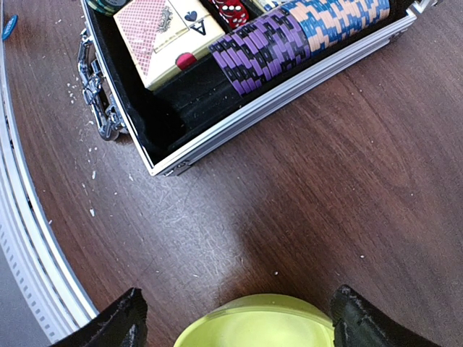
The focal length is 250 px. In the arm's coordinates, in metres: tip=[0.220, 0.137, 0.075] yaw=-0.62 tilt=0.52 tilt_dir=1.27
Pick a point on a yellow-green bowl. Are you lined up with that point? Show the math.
Yellow-green bowl: pixel (261, 319)
Spot straight below the gripper: (256, 259)
Offset right in the picture ≈ 0.004 m
Offset up in the picture ≈ -0.046 m
Picture right, in the arm's axes = (cos(yaw), sin(yaw)) = (cos(-0.62), sin(-0.62)) = (0.814, -0.581)
Picture up, in the arm's axes = (-sin(yaw), cos(yaw)) = (0.581, 0.814)
Move = offset right × picture right + offset up × picture up = 0.004 × (0.814, -0.581) + (-0.046) × (0.581, 0.814) = (-0.023, -0.040) m
Goal = tip + move = (0.220, 0.137) + (-0.023, -0.040) = (0.197, 0.097) m
Length of the move = √((-0.023)² + (-0.040)²) = 0.046 m
Lined up (within 0.02 m)? 0.046 ≥ 0.02, so no
